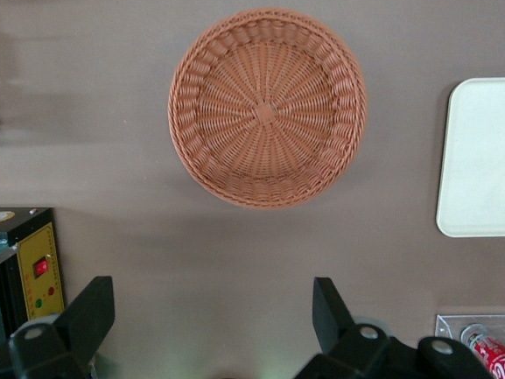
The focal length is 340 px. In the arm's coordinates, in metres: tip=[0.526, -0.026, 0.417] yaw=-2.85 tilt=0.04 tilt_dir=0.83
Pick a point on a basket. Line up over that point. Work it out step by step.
Basket: pixel (267, 108)
Spot straight below the gripper: (241, 159)
Offset right in the picture ~ 0.043 m
Offset up in the picture ~ 0.083 m
Picture right, in the arm's axes = (cos(yaw), sin(yaw)) = (cos(-2.85), sin(-2.85)) = (-0.958, -0.287)
Picture up, in the arm's axes = (-sin(yaw), cos(yaw)) = (0.287, -0.958)
Move = offset right * picture right + offset up * picture up = 0.043 * (-0.958, -0.287) + 0.083 * (0.287, -0.958) = (-0.017, -0.092) m
Goal = tip + move = (0.526, -0.026) + (-0.017, -0.092) = (0.509, -0.118) m
Distance to move = sqrt((-0.017)**2 + (-0.092)**2) = 0.094 m
Lined up before the move (within 0.02 m)? 0.094 >= 0.02, so no
